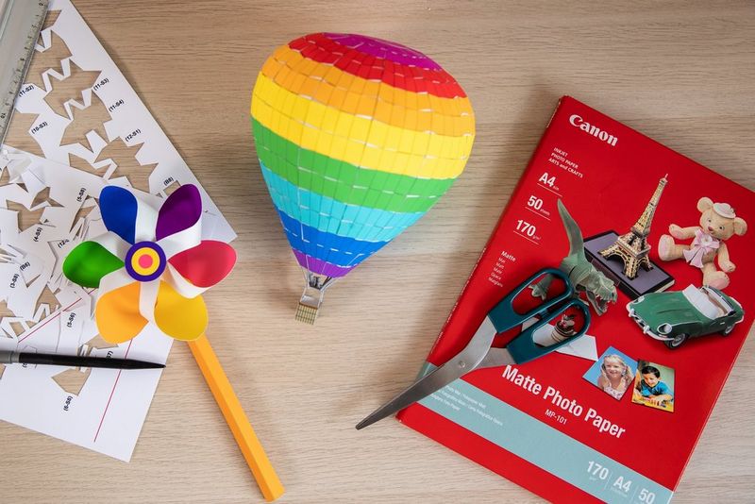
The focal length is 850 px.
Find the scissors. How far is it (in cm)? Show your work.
Location: (485, 342)
Endpoints: (357, 428), (576, 293)
Span in pixels = √((576 - 357)² + (428 - 293)²) = 257 px
Actual span ≈ 20.6 cm
Depth = focal length · actual span / span in pixels = 850 · 20.6 / 257 = 68.1 cm
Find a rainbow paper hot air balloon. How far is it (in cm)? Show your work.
Location: (354, 146)
Endpoints: (309, 319), (382, 42)
Span in pixels = √((382 - 309)² + (319 - 42)²) = 286 px
Actual span ≈ 19.5 cm
Depth = focal length · actual span / span in pixels = 850 · 19.5 / 286 = 58.0 cm
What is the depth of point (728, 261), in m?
0.69
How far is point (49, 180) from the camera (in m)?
0.69
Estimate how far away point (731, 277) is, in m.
0.69
